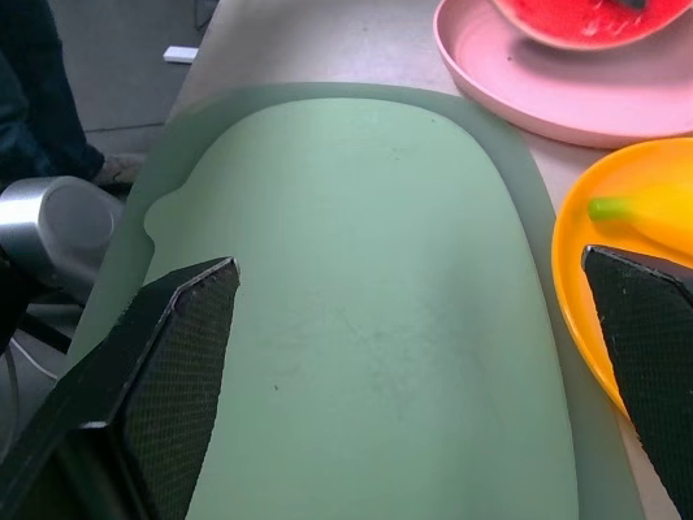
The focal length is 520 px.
What's the camera's distance to point (636, 50) (cm)? A rough figure will do. Leave out the unit.
Answer:
33
What's the camera's distance to point (69, 221) (cm)? A rough figure will do. Leave out the unit.
Answer:
40
What's the camera's distance to the mat at pixel (355, 346) (cm)? A rough figure will do. Leave out the unit.
Answer:
21
What's the camera's distance to point (510, 254) (cm)? A rough figure will do. Leave out the unit.
Answer:
24
